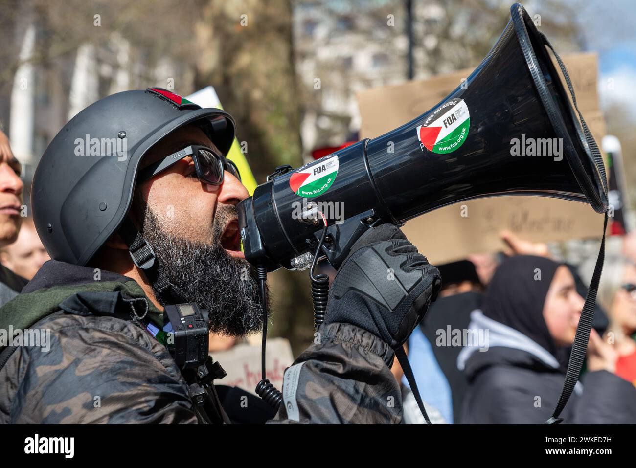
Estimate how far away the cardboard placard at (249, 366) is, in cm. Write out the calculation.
Opposite edges: (214, 360), (291, 348)
True size ≈ 37.0 cm
Apparent size = sqrt((291 - 214)^2 + (360 - 348)^2) = 78 px
Focal length ≈ 600 px
Distance from the camera = focal length * true size / apparent size = 600 * 37.0 / 78 = 284.6 cm
